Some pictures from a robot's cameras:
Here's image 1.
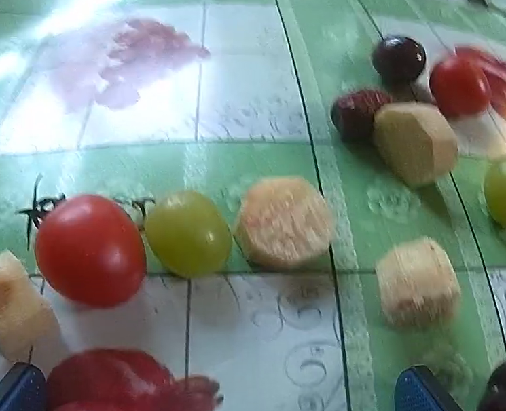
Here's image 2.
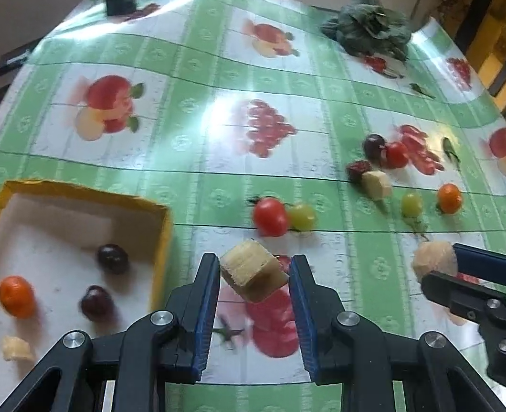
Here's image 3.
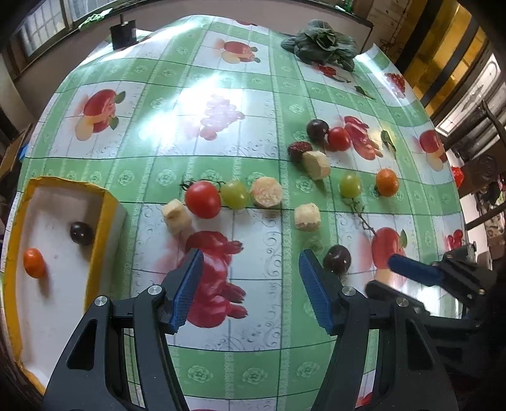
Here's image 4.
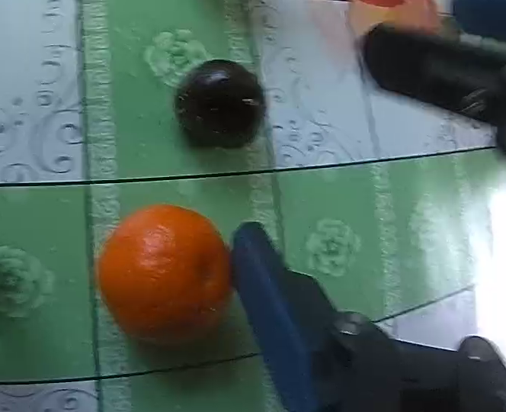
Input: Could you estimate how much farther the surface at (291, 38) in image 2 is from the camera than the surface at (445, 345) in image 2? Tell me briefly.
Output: Looks like 37.8 centimeters.
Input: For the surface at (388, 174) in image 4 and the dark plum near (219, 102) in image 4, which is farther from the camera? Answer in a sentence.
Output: I think the surface at (388, 174) in image 4.
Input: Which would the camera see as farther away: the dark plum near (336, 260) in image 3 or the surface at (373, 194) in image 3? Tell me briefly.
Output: Probably the surface at (373, 194) in image 3.
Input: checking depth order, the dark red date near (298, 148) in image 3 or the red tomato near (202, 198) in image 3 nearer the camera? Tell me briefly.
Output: Looks like the red tomato.
